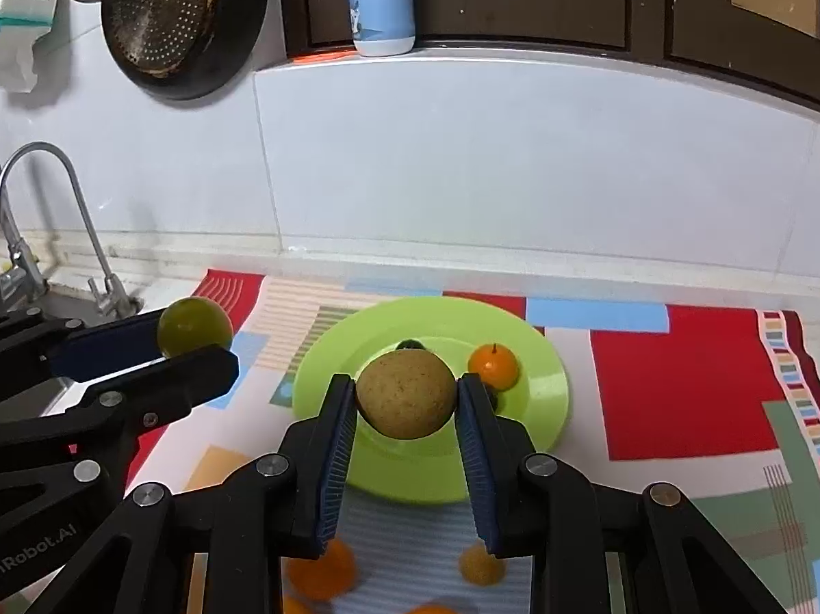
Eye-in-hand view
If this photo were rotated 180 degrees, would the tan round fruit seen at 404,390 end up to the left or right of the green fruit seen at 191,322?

left

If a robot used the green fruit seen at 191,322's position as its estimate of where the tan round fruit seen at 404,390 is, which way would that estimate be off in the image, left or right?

left

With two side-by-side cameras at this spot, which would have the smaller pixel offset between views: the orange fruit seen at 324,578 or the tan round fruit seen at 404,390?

the orange fruit

